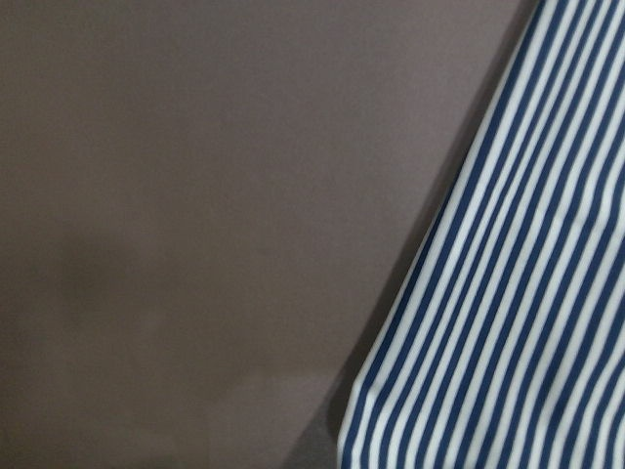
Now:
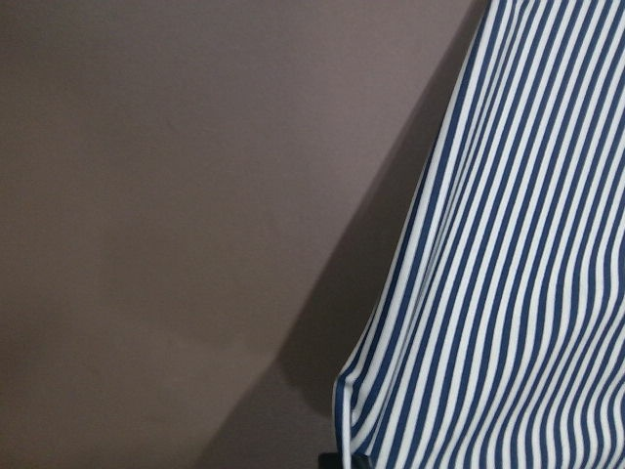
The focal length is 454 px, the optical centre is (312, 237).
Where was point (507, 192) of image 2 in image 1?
[509, 116]
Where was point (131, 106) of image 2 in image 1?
out of view
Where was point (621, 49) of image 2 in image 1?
out of view
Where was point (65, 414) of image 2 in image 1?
out of view
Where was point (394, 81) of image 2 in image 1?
out of view
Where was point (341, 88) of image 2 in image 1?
out of view
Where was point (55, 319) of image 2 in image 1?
out of view
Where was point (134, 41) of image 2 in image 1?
out of view
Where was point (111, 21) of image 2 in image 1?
out of view
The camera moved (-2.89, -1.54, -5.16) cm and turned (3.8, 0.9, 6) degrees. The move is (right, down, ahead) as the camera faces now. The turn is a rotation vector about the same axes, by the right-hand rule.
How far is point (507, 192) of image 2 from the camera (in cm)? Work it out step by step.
Same point in image 1: (509, 116)
Lens distortion: small
With the camera's turn undone = (509, 116) rotated by (-3.8, -0.9, -6) degrees = (486, 129)
Disparity in y = 129 - 192 = -63 px
Pixels from centre = 129 - 237 = -108 px
Depth = (focal length · move down - pixels from centre · move ahead) / disparity = (454 · (-1.54) - (-108) · (-5.16)) / (-63) = (-699.16 - 557.28) / (-63) = -1256.44 / (-63) = 19.9 cm
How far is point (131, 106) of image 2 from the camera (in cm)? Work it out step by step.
Same point in image 1: out of view, so can't triangulate
Depth by eye ≈ 19.8 cm
